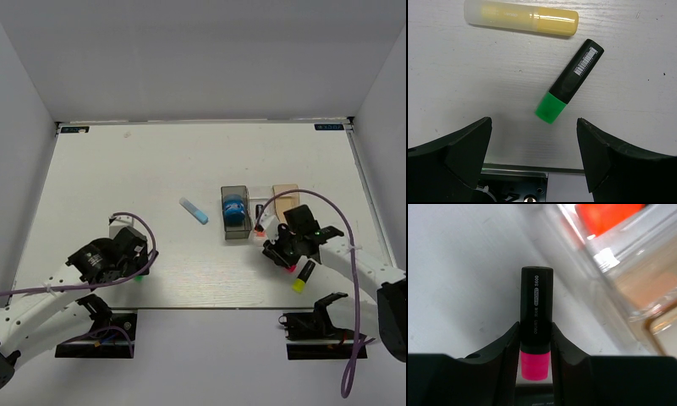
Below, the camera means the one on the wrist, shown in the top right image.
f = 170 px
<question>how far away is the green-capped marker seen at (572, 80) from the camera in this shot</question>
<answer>approx. 18.4 cm</answer>
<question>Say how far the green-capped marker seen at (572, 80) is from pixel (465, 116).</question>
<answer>approx. 14.2 cm</answer>
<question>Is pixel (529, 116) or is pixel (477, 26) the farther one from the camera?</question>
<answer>pixel (529, 116)</answer>
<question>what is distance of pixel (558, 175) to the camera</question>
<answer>approx. 23.5 cm</answer>
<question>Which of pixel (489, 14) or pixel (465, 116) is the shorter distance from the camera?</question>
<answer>pixel (489, 14)</answer>
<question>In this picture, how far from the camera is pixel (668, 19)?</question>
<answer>approx. 17.7 cm</answer>
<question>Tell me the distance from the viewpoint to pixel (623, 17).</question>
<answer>approx. 17.7 cm</answer>
